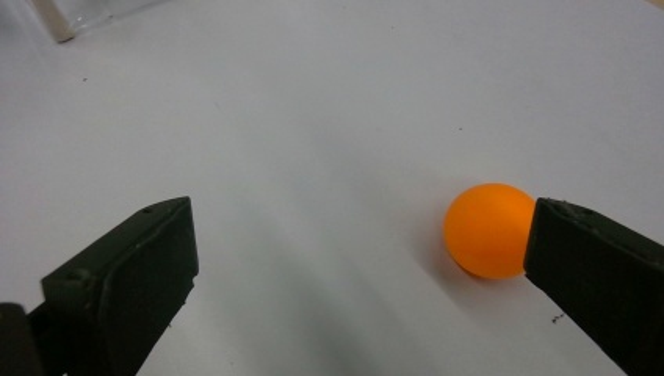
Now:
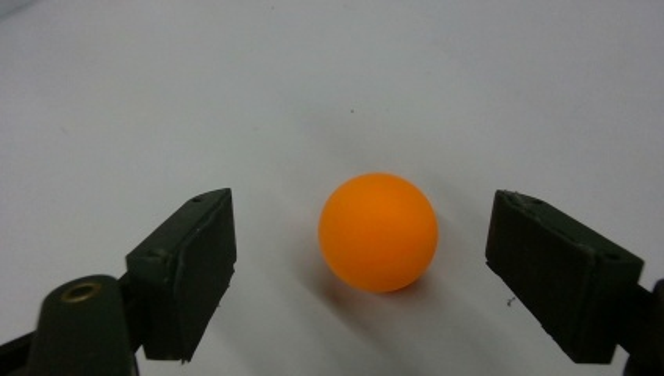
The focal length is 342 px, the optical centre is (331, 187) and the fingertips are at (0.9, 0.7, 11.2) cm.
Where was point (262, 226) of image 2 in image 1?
[383, 213]
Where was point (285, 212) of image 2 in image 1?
[403, 204]
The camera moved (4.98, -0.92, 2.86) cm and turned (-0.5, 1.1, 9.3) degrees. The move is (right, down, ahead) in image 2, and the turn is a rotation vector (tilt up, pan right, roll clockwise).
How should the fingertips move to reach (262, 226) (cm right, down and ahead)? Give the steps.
Match in image 1: (383, 213)
Lens distortion: small
Corrected for the turn = (383, 213) rotated by (0.5, -1.1, -9.3) degrees = (380, 202)
Shift in x = 380 - 262 = 118 px
Pixels from centre = 380 - 331 = 49 px
Depth = (focal length · move right - pixels from centre · move ahead) / shift = (342 · 4.98 - 49 · 2.86) / 118 = (1703.16 - 140.14) / 118 = 1563.02 / 118 = 13.2 cm
Right of the camera = (x - centre x) · depth / focal length = (262 - 331) · 13.2 / 342 = -2.7 cm
Down from the camera = (y - centre y) · depth / focal length = (226 - 187) · 13.2 / 342 = 1.5 cm
From the fingertips = (right, down, depth) - fingertips = (-2.7, 1.5, 13.2) - (0.9, 0.7, 11.2) = (-3.6, 0.8, 2.0) cm
If I closed now, would that point be between the fingertips? no
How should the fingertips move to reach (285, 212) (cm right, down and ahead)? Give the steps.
Match in image 1: (403, 204)
Lens distortion: small
Corrected for the turn = (403, 204) rotated by (0.5, -1.1, -9.3) degrees = (398, 190)
Shift in x = 398 - 285 = 113 px
Pixels from centre = 398 - 331 = 67 px
Depth = (focal length · move right - pixels from centre · move ahead) / shift = (342 · 4.98 - 67 · 2.86) / 113 = (1703.16 - 191.62) / 113 = 1511.54 / 113 = 13.4 cm
Right of the camera = (x - centre x) · depth / focal length = (285 - 331) · 13.4 / 342 = -1.8 cm
Down from the camera = (y - centre y) · depth / focal length = (212 - 187) · 13.4 / 342 = 1.0 cm
From the fingertips = (right, down, depth) - fingertips = (-1.8, 1.0, 13.4) - (0.9, 0.7, 11.2) = (-2.7, 0.3, 2.2) cm
If I closed now, would that point be between the fingertips? no
